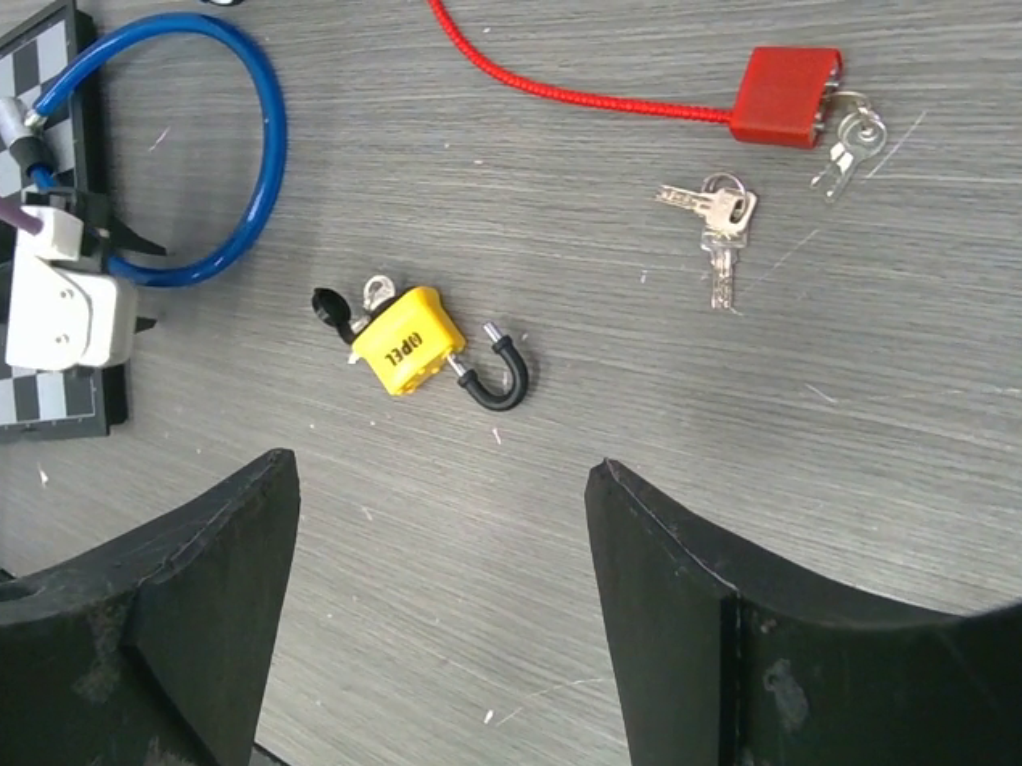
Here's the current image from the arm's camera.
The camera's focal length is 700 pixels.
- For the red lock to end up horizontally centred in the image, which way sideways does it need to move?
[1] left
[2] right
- [1] left
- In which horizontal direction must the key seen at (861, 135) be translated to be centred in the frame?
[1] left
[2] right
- [1] left
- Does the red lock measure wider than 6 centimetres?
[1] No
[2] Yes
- [1] No
